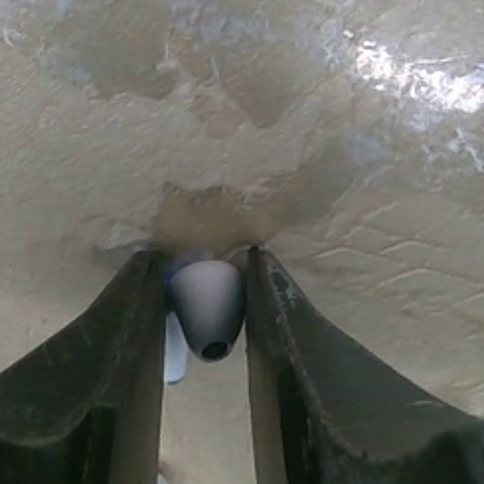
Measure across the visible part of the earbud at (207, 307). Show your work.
Physical size ≈ 1.8 cm
Edge pixels: (207, 261), (207, 360)
Size in pixels = 360 - 261 = 99 px
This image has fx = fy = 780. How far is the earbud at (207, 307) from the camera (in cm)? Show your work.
Distance = focal length * physical size / size in pixels = 780 * 1.8 / 99 = 14.2 cm
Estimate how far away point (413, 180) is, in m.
0.141
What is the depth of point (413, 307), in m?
0.155
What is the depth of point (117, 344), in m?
0.096
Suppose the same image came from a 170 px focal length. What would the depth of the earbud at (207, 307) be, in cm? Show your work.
Distance = focal length * physical size / size in pixels = 170 * 1.8 / 99 = 3.1 cm
